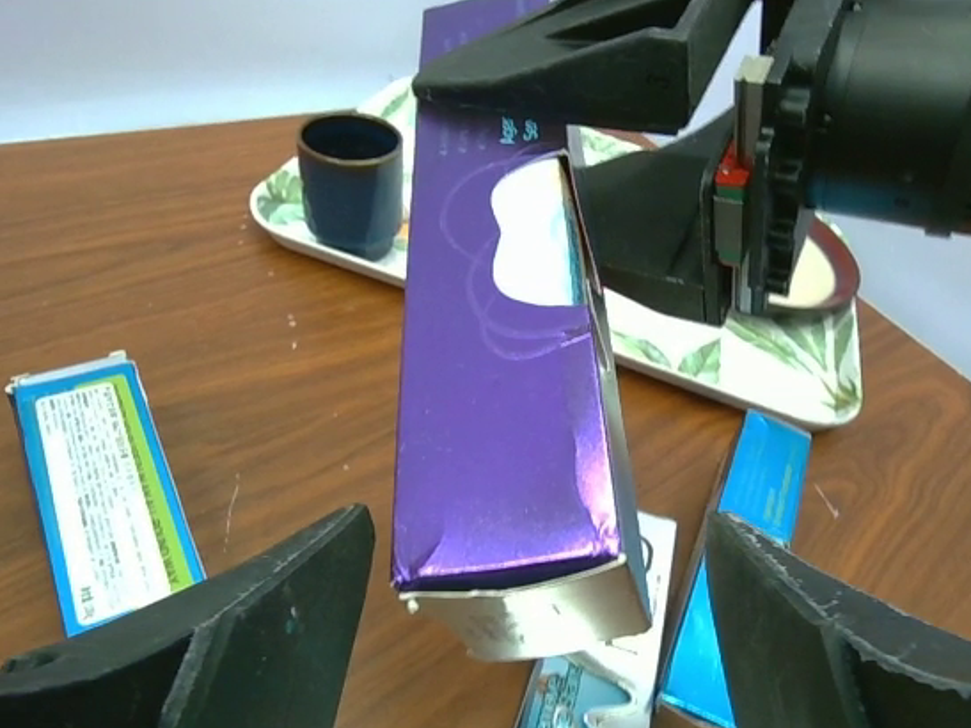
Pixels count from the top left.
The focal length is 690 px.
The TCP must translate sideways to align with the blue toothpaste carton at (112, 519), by 6.9 inches to the left.
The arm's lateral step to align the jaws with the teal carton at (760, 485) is 4.1 inches to the right.
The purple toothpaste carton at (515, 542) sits 1.3 inches from the gripper's fingertips.
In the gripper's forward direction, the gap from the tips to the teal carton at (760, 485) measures 5.2 inches.
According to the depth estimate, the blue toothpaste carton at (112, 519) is 10.7 inches from the camera.
